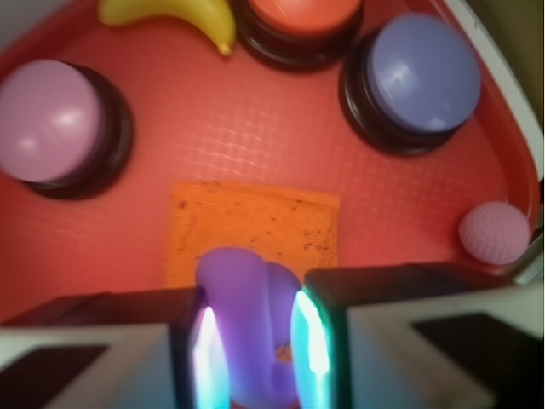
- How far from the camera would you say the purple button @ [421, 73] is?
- about 14.9 centimeters
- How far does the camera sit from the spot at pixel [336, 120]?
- about 18.3 centimeters
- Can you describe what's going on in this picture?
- A gripper is reaching into a red tray, with a purple object between its fingers. Around it are an orange square piece, a few round buttons with black bases, a small pink textured ball and a yellow banana-shaped item.
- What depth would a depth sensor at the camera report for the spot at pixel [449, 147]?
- about 18.7 centimeters
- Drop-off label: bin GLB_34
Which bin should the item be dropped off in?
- It should be dropped off in bin GLB_34.
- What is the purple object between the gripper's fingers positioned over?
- It is over the flat orange square piece.
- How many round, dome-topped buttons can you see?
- Three
